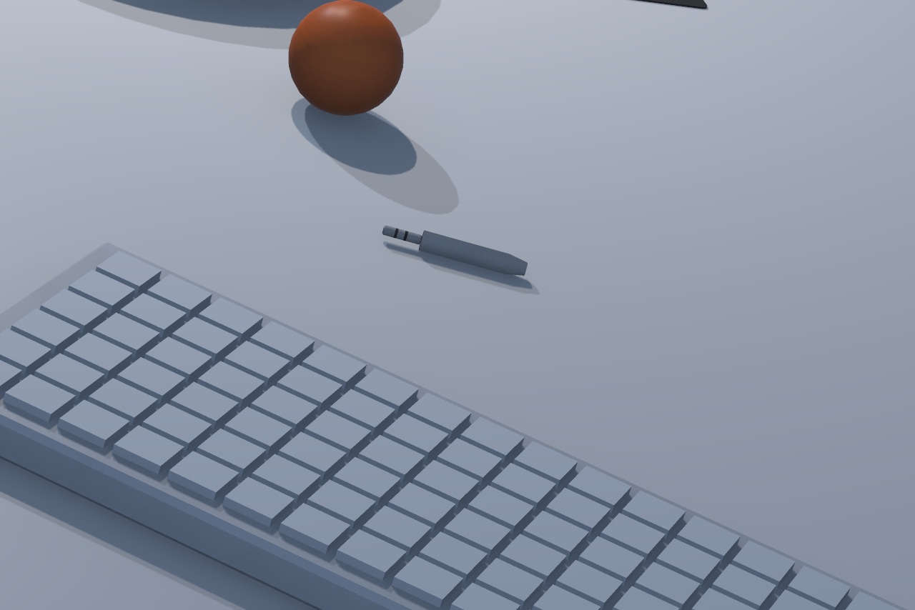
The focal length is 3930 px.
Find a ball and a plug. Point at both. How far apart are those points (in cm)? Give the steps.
Ball: at (345, 57), depth: about 143.5 cm
Plug: at (461, 251), depth: about 137.8 cm
Difference in the image plane: about 8.3 cm
Depth difference = 143.5 - 137.8 = 5.7 cm
Straight-line distance = sqrt(difference in the image plane^2 + depth difference^2) = sqrt(8.3^2 + 5.7^2) = 10.1 cm
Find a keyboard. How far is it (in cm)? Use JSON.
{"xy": [343, 466], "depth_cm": 120.5}
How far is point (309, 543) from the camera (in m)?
1.158
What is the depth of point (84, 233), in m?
1.324
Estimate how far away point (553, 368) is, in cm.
133.1
